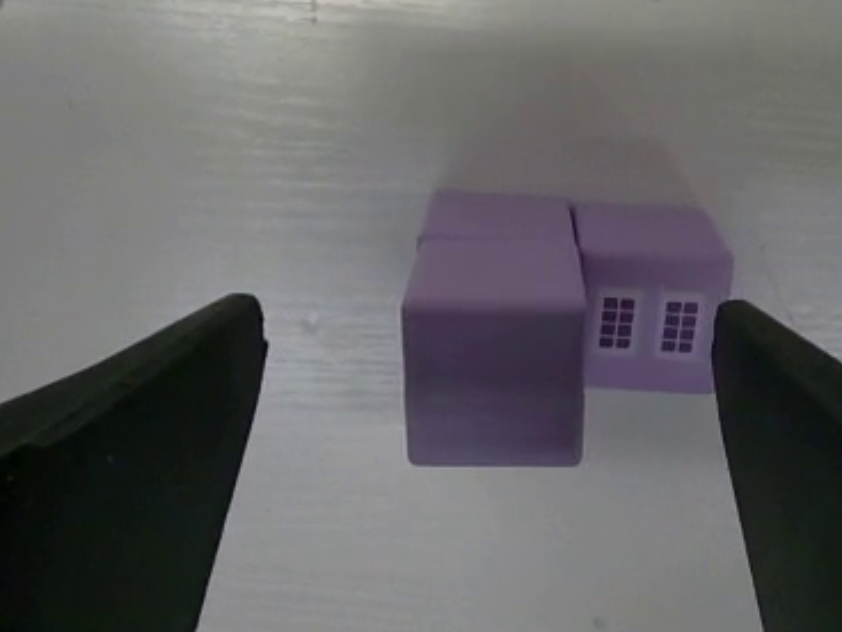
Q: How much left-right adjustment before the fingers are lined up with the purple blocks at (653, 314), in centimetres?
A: right: 3.1 centimetres
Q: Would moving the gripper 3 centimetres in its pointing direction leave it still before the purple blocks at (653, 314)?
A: no
